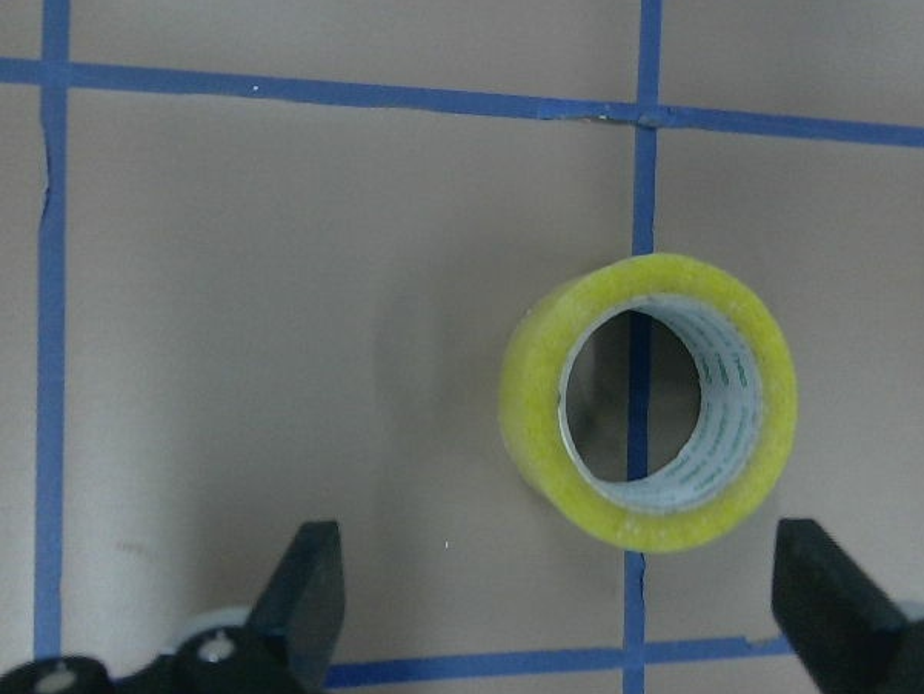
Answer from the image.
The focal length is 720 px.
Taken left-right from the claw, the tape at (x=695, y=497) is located 5.9 cm right.
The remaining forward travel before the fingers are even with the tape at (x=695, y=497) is 11.1 cm.
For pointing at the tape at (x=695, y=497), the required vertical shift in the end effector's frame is down.
